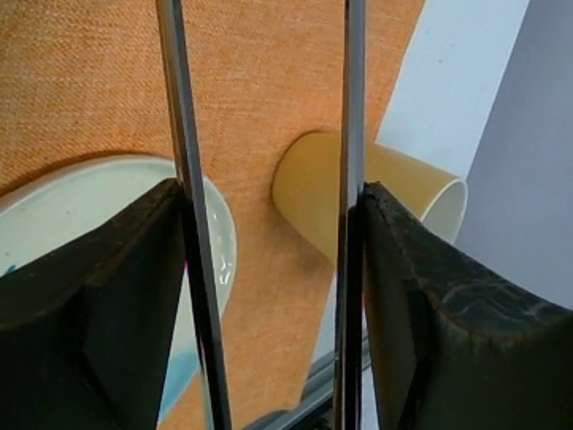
left or right of the gripper, the cup seen at <303, 186>?
=> right
Side offset from my fingertips to the plate seen at <69, 202>? [mm] Number only. Use signs: + is right.
=> -90
please estimate depth for the cup seen at <303, 186>
[mm] Number only.
=> 382
With 30mm more along my pointing direction, would I still be short of the plate seen at <69, 202>? Yes or no?
=> Yes.
